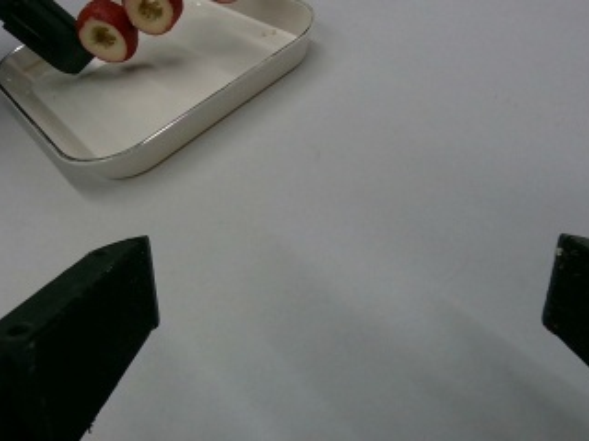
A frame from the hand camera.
| pixel (254, 348) or the strawberries at (107, 32) nearer camera | Pixel (254, 348) |
| distance from camera to pixel (404, 351) | 12 centimetres |
| pixel (394, 375) distance to camera | 12 centimetres |
| depth reading for pixel (413, 388) | 11 centimetres |
| viewer distance to pixel (80, 418) | 6 centimetres |
| lens-to-pixel (172, 192) distance | 18 centimetres |
| distance camera to pixel (354, 30) | 23 centimetres |
